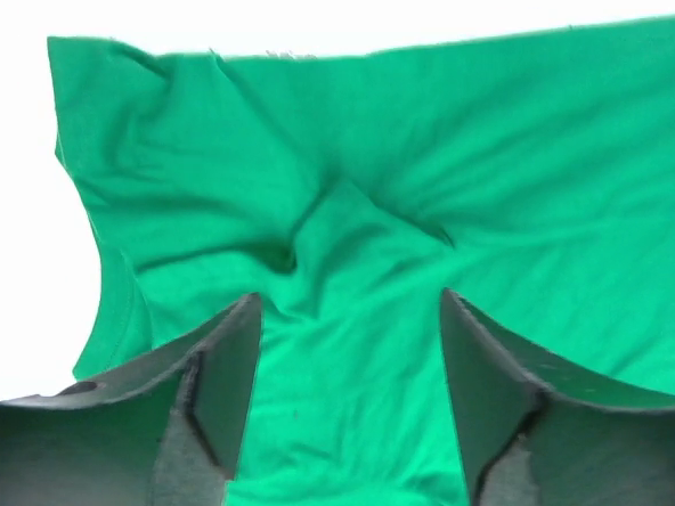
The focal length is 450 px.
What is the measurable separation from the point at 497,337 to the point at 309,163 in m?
0.168

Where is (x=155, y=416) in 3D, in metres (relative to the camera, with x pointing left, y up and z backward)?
(0.029, -0.026, -0.072)

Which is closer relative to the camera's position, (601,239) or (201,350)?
(201,350)

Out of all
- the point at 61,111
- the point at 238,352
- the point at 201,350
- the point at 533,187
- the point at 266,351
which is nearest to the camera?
the point at 201,350

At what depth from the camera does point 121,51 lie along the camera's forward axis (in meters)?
0.227

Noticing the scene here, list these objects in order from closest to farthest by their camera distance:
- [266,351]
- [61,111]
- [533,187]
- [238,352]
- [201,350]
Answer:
[201,350], [238,352], [61,111], [533,187], [266,351]

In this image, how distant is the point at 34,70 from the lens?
0.237 m

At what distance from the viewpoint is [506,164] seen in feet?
0.811

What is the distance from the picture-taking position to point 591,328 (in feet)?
0.914

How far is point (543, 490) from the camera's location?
0.229ft

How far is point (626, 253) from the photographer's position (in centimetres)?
26.5

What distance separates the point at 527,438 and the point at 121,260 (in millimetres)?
243

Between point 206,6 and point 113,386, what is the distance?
0.216 m

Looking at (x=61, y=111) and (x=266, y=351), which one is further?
(x=266, y=351)

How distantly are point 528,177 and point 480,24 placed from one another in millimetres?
87

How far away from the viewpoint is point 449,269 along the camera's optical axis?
0.263 meters

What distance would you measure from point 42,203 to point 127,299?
0.071 m

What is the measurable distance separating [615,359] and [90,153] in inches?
13.24

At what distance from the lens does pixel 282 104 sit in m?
0.236

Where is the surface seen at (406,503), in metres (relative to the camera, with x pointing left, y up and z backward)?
(-0.049, -0.177, -0.314)

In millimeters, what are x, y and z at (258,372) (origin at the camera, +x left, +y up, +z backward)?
(50, -75, -283)

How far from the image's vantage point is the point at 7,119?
24.4 cm

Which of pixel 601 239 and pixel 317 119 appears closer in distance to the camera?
pixel 317 119
